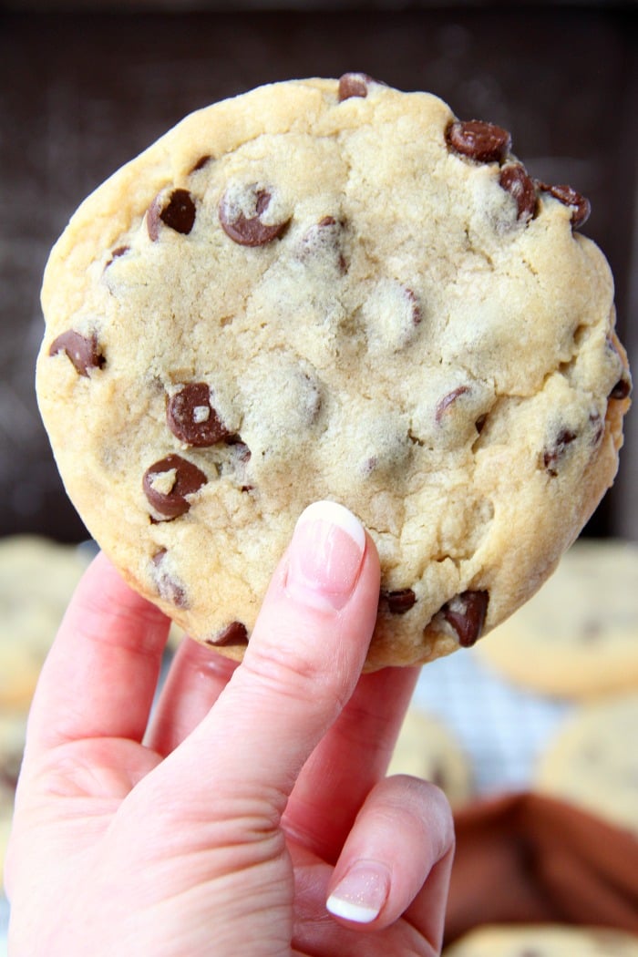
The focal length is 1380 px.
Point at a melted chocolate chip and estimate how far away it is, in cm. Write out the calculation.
Pixel: (251, 223)
Edges: (219, 208), (282, 232)
Span in the image = sqrt((282 - 219)^2 + (232 - 208)^2) = 67 px
Real span: about 1.1 cm
Distance = focal length * real span / span in the image = 1380 * 1.1 / 67 = 22.7 cm
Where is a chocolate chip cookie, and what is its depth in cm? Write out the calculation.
Pixel: (334, 361)
Edges: (42, 299), (621, 418)
Span in the image = sqrt((621 - 42)^2 + (418 - 299)^2) = 591 px
Real span: about 9.8 cm
Distance = focal length * real span / span in the image = 1380 * 9.8 / 591 = 22.9 cm
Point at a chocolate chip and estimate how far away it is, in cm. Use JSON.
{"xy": [176, 487], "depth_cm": 22.6}
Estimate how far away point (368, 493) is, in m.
0.226
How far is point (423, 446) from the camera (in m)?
0.229
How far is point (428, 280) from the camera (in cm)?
22.9
